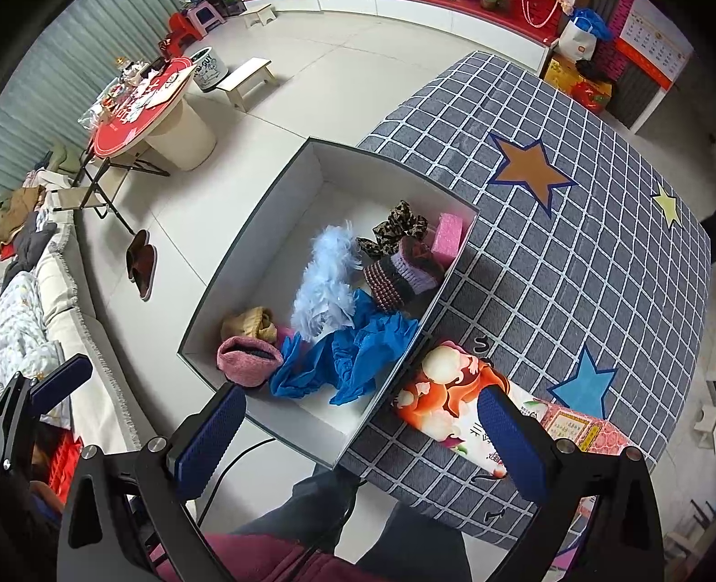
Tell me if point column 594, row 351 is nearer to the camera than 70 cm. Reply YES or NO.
YES
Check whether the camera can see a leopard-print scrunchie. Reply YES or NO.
YES
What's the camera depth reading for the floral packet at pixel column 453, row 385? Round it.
about 24 cm
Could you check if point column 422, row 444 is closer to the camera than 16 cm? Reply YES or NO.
NO
